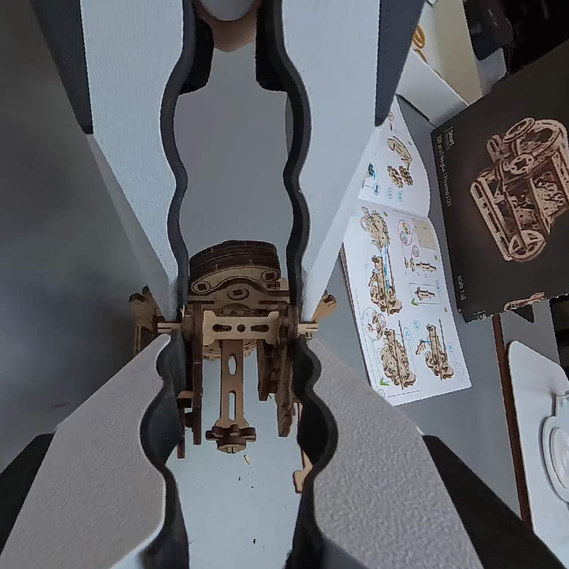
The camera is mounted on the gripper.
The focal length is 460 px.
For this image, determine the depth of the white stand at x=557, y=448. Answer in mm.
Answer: 456
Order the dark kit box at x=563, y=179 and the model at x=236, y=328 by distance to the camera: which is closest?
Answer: model
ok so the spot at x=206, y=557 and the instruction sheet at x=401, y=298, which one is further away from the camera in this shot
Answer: instruction sheet at x=401, y=298
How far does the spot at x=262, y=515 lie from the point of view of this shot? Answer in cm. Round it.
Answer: 21
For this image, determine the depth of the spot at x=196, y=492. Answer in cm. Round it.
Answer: 19
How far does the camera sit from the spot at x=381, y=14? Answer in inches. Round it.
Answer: 5
